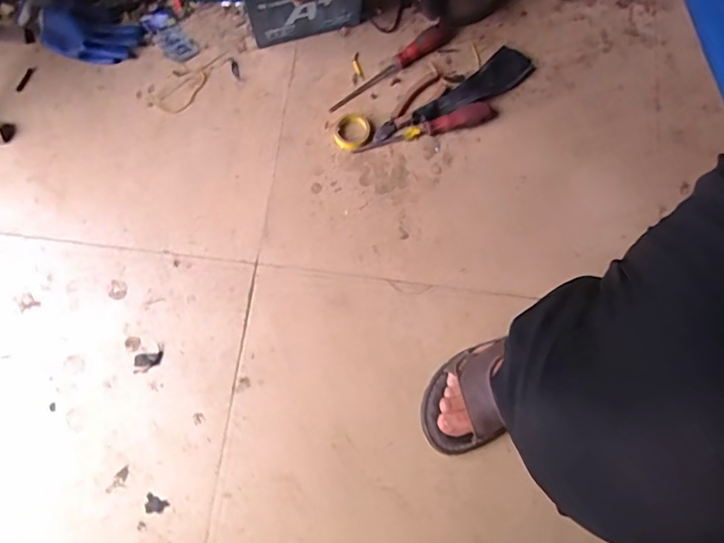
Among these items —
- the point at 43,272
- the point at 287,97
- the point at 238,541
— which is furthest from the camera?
the point at 287,97

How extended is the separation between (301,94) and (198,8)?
252 mm

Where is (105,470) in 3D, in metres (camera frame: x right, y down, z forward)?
(-0.344, 0.266, 0.699)

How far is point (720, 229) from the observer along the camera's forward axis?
1.068 feet

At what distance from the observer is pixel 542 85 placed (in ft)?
2.877

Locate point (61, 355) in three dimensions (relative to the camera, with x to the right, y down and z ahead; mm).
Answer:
(-428, 119, 742)

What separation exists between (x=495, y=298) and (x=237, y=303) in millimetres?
375

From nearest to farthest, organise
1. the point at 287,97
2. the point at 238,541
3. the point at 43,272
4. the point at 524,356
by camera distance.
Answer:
the point at 524,356
the point at 238,541
the point at 43,272
the point at 287,97

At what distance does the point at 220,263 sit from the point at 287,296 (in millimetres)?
113

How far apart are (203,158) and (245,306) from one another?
24.9cm

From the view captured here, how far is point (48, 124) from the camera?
33.03 inches

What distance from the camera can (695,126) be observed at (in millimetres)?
854

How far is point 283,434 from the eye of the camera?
71.2cm

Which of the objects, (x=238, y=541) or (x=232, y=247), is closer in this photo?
(x=238, y=541)

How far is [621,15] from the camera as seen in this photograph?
36.36 inches

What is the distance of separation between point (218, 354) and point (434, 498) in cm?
35.5

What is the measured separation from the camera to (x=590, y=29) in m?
0.909

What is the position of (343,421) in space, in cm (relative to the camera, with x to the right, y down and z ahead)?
(-2.6, 20.7, 72.1)

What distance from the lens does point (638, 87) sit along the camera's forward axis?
0.876 meters

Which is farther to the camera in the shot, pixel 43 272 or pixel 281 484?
pixel 43 272

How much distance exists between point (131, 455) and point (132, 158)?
449 mm

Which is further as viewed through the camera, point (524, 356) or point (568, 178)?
point (568, 178)

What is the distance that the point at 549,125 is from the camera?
0.849m
